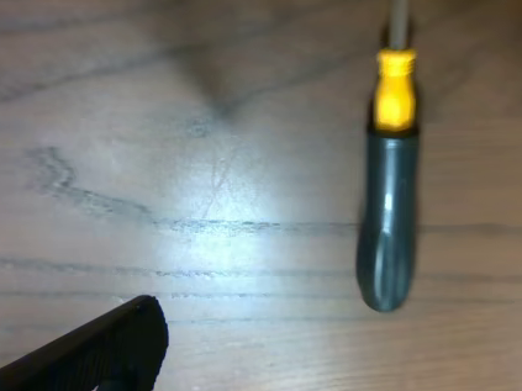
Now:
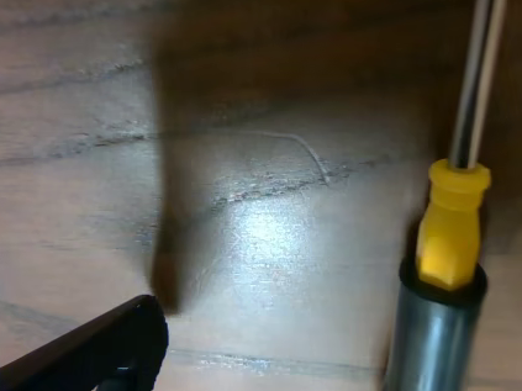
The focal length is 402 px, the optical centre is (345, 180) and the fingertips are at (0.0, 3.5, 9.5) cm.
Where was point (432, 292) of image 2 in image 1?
[386, 133]
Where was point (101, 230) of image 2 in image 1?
[159, 123]
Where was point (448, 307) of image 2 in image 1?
[397, 140]
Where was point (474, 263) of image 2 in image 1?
[412, 112]
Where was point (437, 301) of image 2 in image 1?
[390, 137]
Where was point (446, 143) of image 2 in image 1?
[386, 39]
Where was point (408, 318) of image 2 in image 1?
[372, 157]
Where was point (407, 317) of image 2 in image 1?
[372, 156]
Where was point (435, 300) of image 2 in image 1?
[388, 137]
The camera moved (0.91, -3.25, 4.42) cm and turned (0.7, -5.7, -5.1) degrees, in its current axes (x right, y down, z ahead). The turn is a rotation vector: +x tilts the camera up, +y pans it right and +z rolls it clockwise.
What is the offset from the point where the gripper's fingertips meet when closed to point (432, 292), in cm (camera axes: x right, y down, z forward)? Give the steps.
Same point in image 1: (386, 133)
Lens distortion: small
With the camera's turn undone = (386, 133) rotated by (-0.7, 5.7, 5.1) degrees = (431, 143)
Shift in y = 143 − 292 = -149 px
Pixels from centre = 143 − 180 = -37 px
Depth = (focal length × move down − pixels from centre × move ahead) / shift = (402 × (-3.25) − (-37) × 4.42) / (-149) = (-1306.5 − (-163.54)) / (-149) = -1142.96 / (-149) = 7.7 cm
Right of the camera = (x − centre x) × depth / focal length = (432 − 345) × 7.7 / 402 = 1.7 cm
Down from the camera = (y − centre y) × depth / focal length = (292 − 180) × 7.7 / 402 = 2.1 cm
From the fingertips = (right, down, depth) − fingertips = (1.7, 2.1, 7.7) − (0.0, 3.5, 9.5) = (1.7, -1.4, -1.8) cm
If I closed now, would that point be between the fingertips? no
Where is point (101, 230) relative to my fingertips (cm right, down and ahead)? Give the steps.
Same point in image 1: (159, 123)
Lens distortion: small
With the camera's turn undone = (159, 123) rotated by (-0.7, 5.7, 5.1) degrees = (211, 116)
Shift in y = 116 − 230 = -114 px
Pixels from centre = 116 − 180 = -64 px
Depth = (focal length × move down − pixels from centre × move ahead) / shift = (402 × (-3.25) − (-64) × 4.42) / (-114) = (-1306.5 − (-282.88)) / (-114) = -1023.62 / (-114) = 9.0 cm
Right of the camera = (x − centre x) × depth / focal length = (101 − 345) × 9.0 / 402 = -5.5 cm
Down from the camera = (y − centre y) × depth / focal length = (230 − 180) × 9.0 / 402 = 1.1 cm
From the fingertips = (right, down, depth) − fingertips = (-5.5, 1.1, 9.0) − (0.0, 3.5, 9.5) = (-5.5, -2.4, -0.5) cm
If I closed now, would that point be between the fingertips? no
